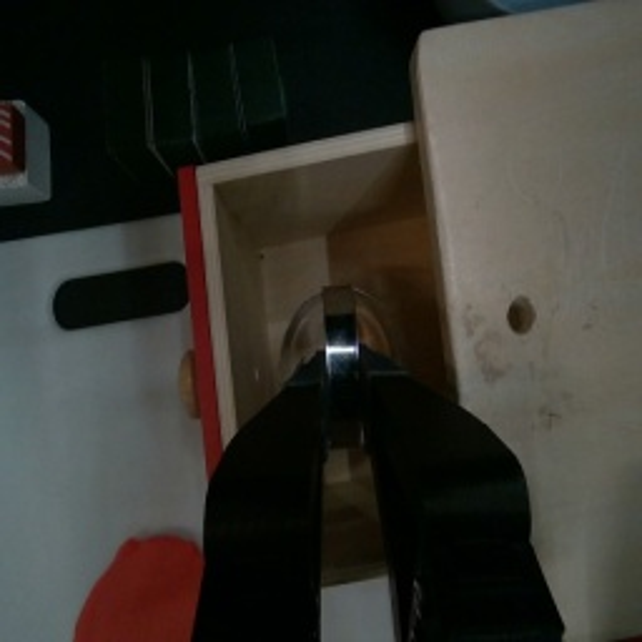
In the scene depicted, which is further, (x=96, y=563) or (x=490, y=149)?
(x=96, y=563)

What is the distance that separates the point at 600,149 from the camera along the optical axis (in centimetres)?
11.6

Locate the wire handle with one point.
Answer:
(334, 322)

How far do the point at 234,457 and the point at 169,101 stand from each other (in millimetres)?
149

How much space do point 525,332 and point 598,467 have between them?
3.4 centimetres

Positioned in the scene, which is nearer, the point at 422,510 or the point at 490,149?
the point at 422,510

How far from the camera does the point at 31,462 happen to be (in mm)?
194

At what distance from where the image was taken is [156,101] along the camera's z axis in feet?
0.592

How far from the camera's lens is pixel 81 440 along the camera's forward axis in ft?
0.638

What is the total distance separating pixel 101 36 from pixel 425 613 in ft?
0.848

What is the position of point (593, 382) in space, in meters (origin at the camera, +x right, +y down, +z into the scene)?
(0.079, 0.013, 0.111)

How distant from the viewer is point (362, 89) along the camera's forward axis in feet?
0.720

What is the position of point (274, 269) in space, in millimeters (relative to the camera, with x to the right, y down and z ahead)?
(-22, -19, 196)

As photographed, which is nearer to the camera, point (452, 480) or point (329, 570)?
point (452, 480)

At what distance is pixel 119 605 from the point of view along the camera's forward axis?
0.182 m

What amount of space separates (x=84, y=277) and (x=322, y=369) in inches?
5.89

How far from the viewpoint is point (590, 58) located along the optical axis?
118 millimetres

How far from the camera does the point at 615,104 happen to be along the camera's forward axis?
0.117 meters
